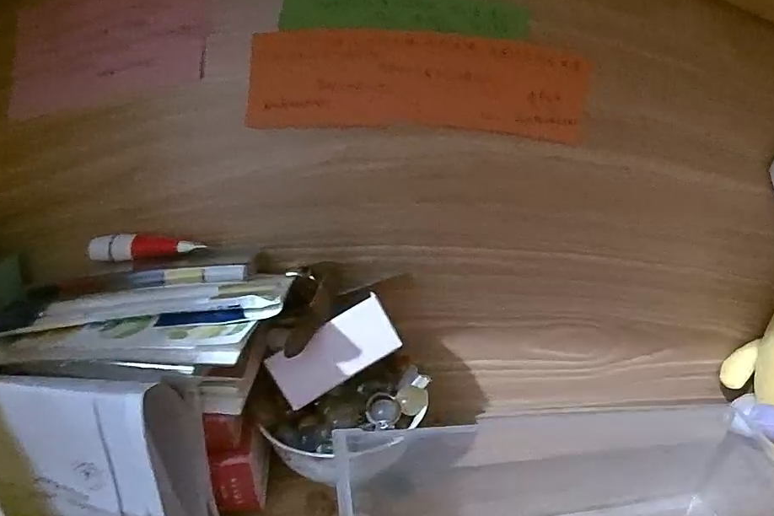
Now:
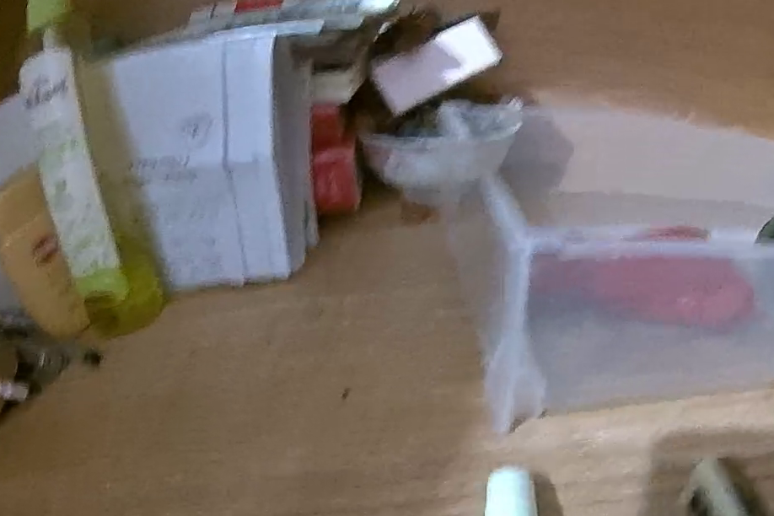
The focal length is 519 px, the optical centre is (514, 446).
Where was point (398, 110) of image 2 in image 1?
[296, 404]
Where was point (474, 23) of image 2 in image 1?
[373, 301]
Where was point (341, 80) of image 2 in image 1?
[231, 391]
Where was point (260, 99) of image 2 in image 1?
[142, 463]
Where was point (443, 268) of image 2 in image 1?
out of view
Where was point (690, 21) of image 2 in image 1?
[620, 245]
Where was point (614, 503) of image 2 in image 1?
out of view
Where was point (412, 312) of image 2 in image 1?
out of view
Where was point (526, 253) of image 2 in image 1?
out of view
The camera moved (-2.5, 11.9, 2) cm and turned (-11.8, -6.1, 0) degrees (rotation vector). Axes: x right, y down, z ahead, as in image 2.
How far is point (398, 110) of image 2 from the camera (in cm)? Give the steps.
Same point in image 1: (296, 404)
Lens distortion: too large to triangulate
Depth by eye: about 25.4 cm
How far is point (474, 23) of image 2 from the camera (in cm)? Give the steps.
Same point in image 1: (373, 301)
Lens distortion: too large to triangulate
Depth by eye: about 23.1 cm
